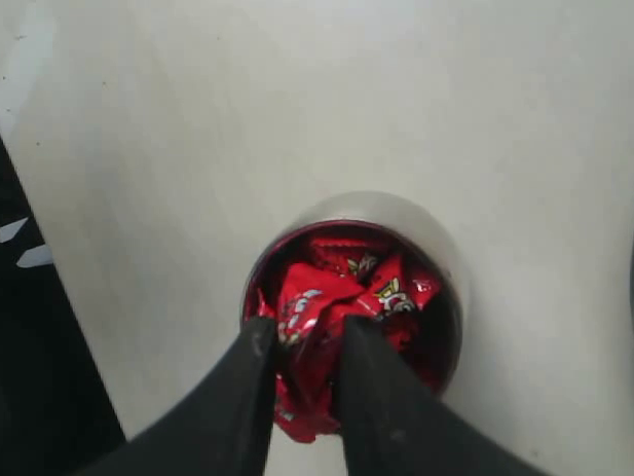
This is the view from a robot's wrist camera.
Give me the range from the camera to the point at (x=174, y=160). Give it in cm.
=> I'd say 24 cm.
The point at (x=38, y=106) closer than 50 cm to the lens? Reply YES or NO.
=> YES
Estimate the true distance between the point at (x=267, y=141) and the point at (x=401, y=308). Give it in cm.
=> Approximately 11 cm.
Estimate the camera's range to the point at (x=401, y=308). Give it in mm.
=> The point at (x=401, y=308) sits about 162 mm away.
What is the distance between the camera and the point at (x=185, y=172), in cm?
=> Roughly 24 cm.
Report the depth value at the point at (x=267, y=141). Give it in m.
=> It's about 0.23 m away.
